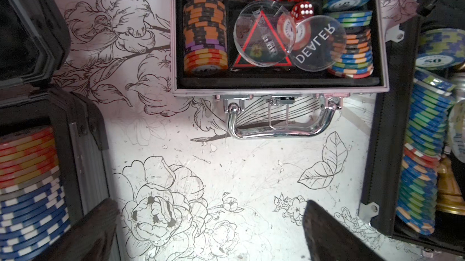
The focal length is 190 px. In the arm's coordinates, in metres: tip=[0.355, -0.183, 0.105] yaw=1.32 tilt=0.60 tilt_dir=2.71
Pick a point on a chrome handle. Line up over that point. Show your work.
Chrome handle: pixel (263, 131)
Spot straight below the gripper: (199, 169)
Gap right in the image ≈ 0.063 m
Gap up in the image ≈ 0.035 m
Image right, in the arm's axes = (cos(yaw), sin(yaw)) = (cos(1.32), sin(1.32)) = (0.248, 0.969)
Image up, in the arm's axes = (-sin(yaw), cos(yaw)) = (-0.969, 0.248)
Move = gap right × image right + gap up × image up = 0.063 × (0.248, 0.969) + 0.035 × (-0.969, 0.248) = (-0.018, 0.070) m
Target = tip + move = (0.355, -0.183) + (-0.018, 0.070) = (0.337, -0.113) m
Distance to move = √((-0.018)² + 0.070²) = 0.072 m
Lined up before moving (within 0.02 m)? 0.072 ≥ 0.02, so no
